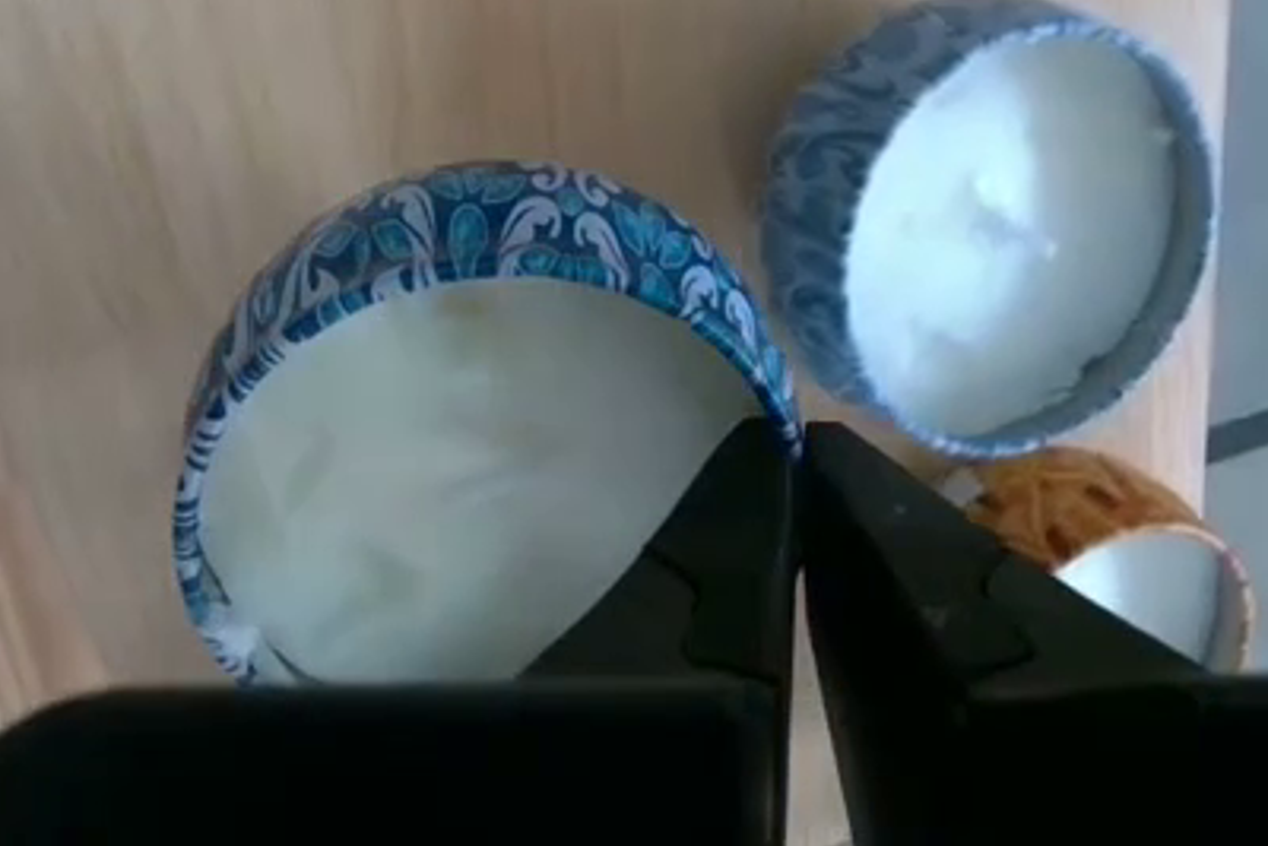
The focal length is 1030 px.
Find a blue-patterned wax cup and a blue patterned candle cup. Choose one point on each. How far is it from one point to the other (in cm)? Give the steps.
Blue-patterned wax cup: pixel (892, 64), depth ~ 12.5 cm
Blue patterned candle cup: pixel (511, 267), depth ~ 8.6 cm
Gap across the image ~ 4.7 cm
Depth gap = 12.5 - 8.6 = 3.9 cm
Distance = sqrt(gap across the image**2 + depth gap**2) = sqrt(4.7**2 + 3.9**2) = 6.1 cm
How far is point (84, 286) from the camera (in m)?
0.127
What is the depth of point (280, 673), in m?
0.102
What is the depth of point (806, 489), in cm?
9.0
